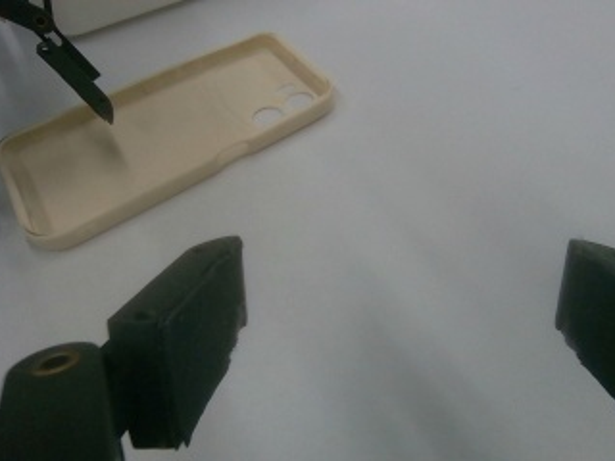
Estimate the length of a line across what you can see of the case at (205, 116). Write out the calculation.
True size ≈ 17.0 cm
Edge pixels: (11, 205), (314, 68)
Apparent size = √((314 - 11)² + (205 - 68)²) = 333 px
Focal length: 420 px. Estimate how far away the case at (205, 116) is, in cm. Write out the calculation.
Depth = focal length · true size / apparent size = 420 · 17.0 / 333 = 21.4 cm
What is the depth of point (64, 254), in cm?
19.1
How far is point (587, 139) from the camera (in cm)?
23.0
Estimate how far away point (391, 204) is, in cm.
20.7
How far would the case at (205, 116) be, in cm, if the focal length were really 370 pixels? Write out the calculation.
Depth = focal length · true size / apparent size = 370 · 17.0 / 333 = 18.9 cm
